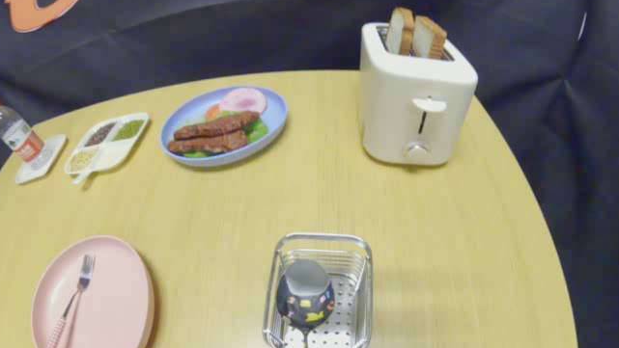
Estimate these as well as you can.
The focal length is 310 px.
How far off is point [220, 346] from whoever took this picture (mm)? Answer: ~258 mm
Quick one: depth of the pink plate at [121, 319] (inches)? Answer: ~10.6 in
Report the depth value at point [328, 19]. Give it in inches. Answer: ~24.7 in
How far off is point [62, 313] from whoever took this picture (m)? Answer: ~0.265 m
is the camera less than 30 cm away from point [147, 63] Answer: No
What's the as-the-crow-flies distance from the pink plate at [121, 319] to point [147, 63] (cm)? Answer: ~69.0 cm
